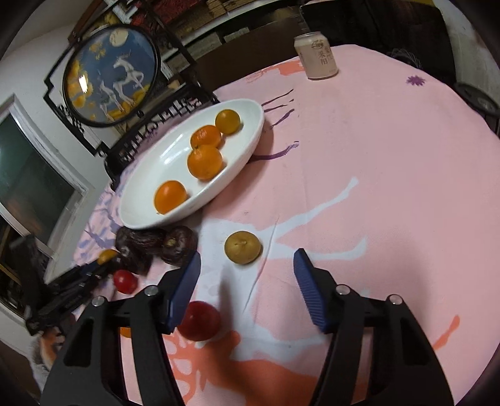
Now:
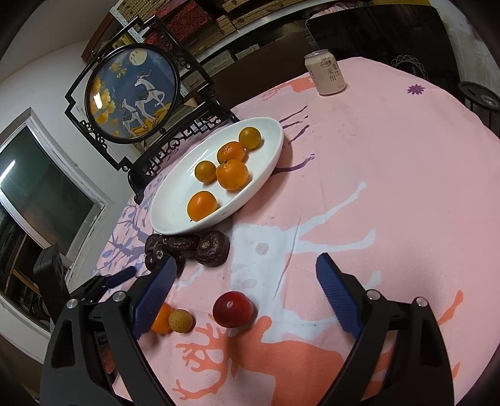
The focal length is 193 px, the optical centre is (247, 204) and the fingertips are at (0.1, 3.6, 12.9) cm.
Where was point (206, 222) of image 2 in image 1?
[172, 216]
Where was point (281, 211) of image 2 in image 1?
[257, 206]
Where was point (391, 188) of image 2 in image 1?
[386, 187]
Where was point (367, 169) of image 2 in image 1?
[358, 163]
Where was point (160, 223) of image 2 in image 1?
[129, 215]
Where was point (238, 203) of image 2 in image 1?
[208, 195]
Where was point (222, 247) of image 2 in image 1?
[188, 245]
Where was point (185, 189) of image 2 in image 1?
[157, 177]
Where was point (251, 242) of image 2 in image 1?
[221, 241]
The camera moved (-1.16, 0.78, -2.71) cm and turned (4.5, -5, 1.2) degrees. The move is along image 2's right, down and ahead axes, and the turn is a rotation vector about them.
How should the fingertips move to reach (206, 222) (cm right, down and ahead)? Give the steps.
Same point in image 1: (172, 216)
Lens distortion: too large to triangulate
Depth ≈ 20.1 cm
Right of the camera = (x − centre x) × depth / focal length = (206 − 247) × 20.1 / 193 = -4.3 cm
Down from the camera = (y − centre y) × depth / focal length = (222 − 204) × 20.1 / 193 = 1.9 cm
From the fingertips = (right, down, depth) − fingertips = (-4.3, 1.9, 20.1) − (0.1, 3.6, 12.9) = (-4.4, -1.7, 7.2) cm
If I closed now, would that point be between the fingertips? no
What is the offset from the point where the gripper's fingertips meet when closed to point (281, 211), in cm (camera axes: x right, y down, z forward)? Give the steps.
Same point in image 1: (257, 206)
Lens distortion: small
With the camera's turn undone = (257, 206) rotated by (-4.5, 5, -1.2) degrees = (274, 221)
Disparity in y = 221 − 211 = 10 px
Pixels from centre = 221 − 204 = 17 px
Depth = (focal length × move down − pixels from centre × move ahead) / disparity = (193 × 0.78 − 17 × (-2.71)) / 10 = (150.54 − (-46.07)) / 10 = 196.61 / 10 = 19.7 cm
Right of the camera = (x − centre x) × depth / focal length = (281 − 247) × 19.7 / 193 = 3.5 cm
Down from the camera = (y − centre y) × depth / focal length = (211 − 204) × 19.7 / 193 = 0.7 cm
From the fingertips = (right, down, depth) − fingertips = (3.5, 0.7, 19.7) − (0.1, 3.6, 12.9) = (3.4, -2.9, 6.8) cm
If I closed now, would that point be between the fingertips? no
